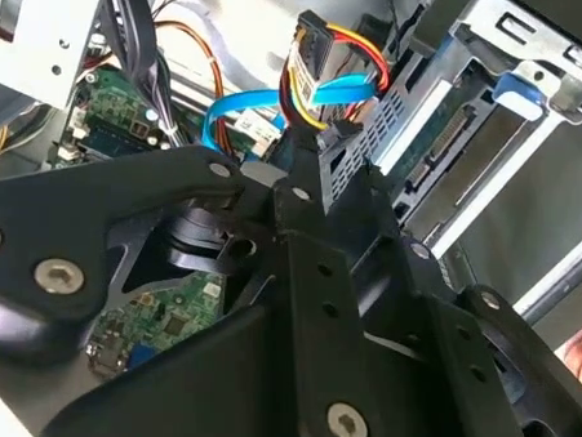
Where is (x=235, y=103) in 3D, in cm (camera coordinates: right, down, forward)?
(-2.5, -5.1, 22.6)

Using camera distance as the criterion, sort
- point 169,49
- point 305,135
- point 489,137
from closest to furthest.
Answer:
1. point 305,135
2. point 489,137
3. point 169,49

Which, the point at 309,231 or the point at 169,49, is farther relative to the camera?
the point at 169,49

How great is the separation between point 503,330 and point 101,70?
291 millimetres

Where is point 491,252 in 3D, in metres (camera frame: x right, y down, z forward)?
(0.111, 0.018, 0.284)

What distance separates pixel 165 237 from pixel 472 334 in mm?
63

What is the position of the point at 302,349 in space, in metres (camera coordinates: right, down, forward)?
(0.002, 0.018, 0.072)

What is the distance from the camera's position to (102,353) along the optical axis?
0.450 m

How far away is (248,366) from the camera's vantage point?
0.074m

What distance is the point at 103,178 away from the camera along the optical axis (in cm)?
9.1

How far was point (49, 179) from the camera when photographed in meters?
0.084

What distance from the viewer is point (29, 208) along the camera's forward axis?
76mm

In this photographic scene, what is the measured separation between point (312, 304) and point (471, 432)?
2.9 centimetres

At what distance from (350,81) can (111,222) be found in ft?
0.589

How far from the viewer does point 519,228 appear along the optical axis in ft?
0.882

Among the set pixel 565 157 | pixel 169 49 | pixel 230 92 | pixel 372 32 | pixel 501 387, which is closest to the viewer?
pixel 501 387

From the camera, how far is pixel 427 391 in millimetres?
84

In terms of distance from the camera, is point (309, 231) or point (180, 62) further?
point (180, 62)

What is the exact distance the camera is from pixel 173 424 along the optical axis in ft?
0.200

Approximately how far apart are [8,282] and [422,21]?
0.132 metres

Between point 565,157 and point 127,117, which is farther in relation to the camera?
point 127,117

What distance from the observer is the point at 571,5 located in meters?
0.141

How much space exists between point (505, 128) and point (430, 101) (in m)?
0.029
